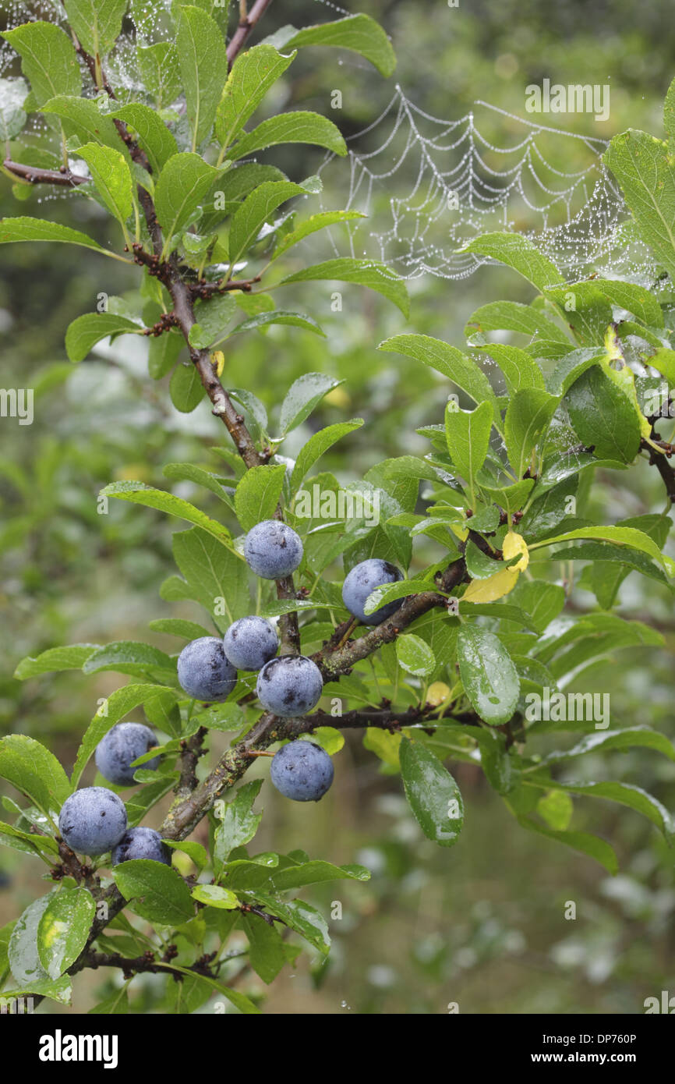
The point at (155, 669) sits 25 cm from the camera.
In camera coordinates, the green leaf at (294, 875) has a depth of 23 cm.
The blue sloe berry at (125, 751) lies at roughly 25 cm from the camera.
The distance from the camera to the dark blue fruit with bloom at (92, 820) comes out to 23 cm.
Relative to the camera, the cluster of blue berries sits at a depth of 24 cm.
The blue sloe berry at (125, 751) and the dark blue fruit with bloom at (92, 820) sit about 3 cm from each other.
